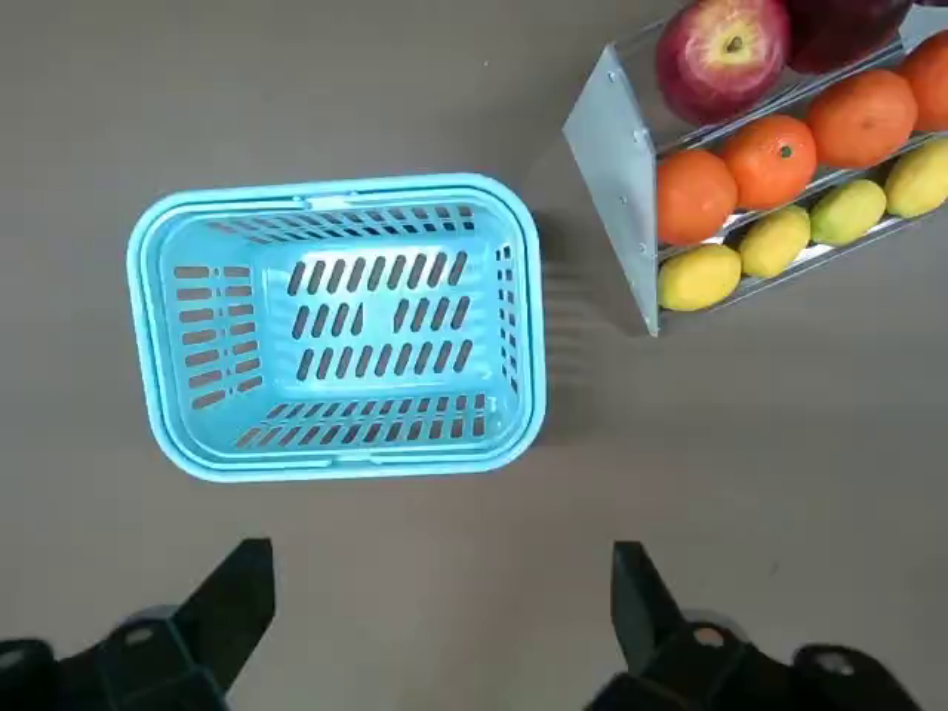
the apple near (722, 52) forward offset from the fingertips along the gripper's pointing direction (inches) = 8.5
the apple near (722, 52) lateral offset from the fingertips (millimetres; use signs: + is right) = 152
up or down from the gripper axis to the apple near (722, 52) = up
